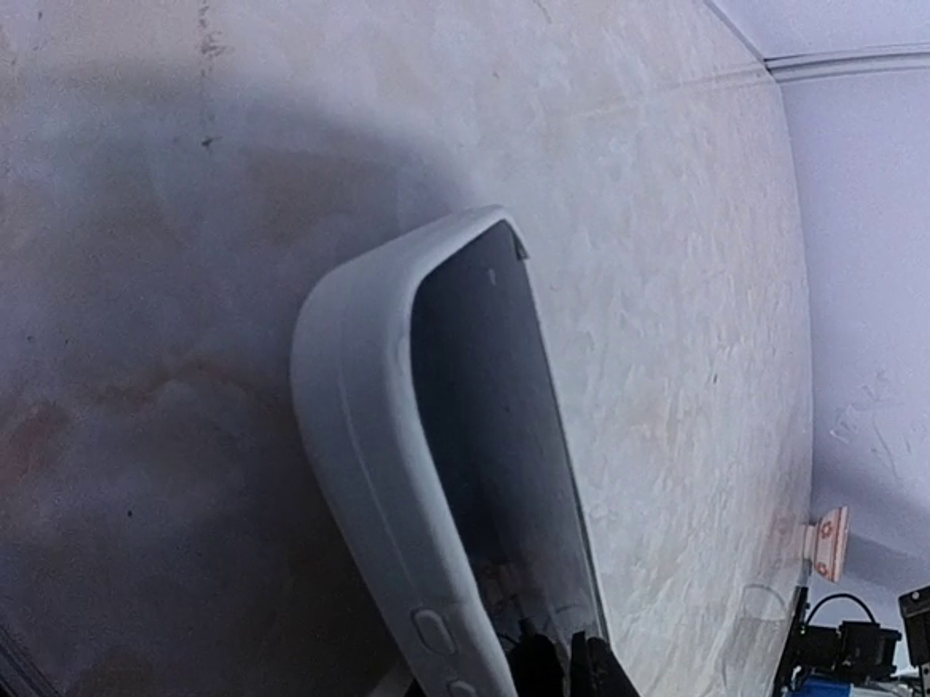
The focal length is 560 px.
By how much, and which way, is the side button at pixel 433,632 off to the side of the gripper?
It's 10mm left.

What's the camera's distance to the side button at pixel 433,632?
Depth: 60mm.

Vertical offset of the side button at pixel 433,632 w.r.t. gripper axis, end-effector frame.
35mm up in the wrist view.

